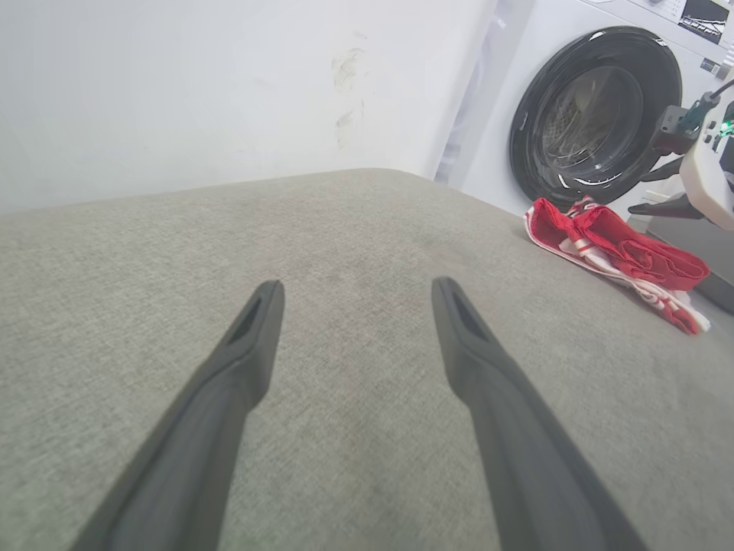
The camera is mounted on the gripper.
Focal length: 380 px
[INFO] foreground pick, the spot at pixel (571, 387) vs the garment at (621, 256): spot at pixel (571, 387)
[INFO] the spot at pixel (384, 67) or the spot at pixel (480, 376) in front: spot at pixel (480, 376)
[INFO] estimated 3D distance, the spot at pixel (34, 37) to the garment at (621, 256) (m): 0.588
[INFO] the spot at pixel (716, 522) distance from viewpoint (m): 0.159
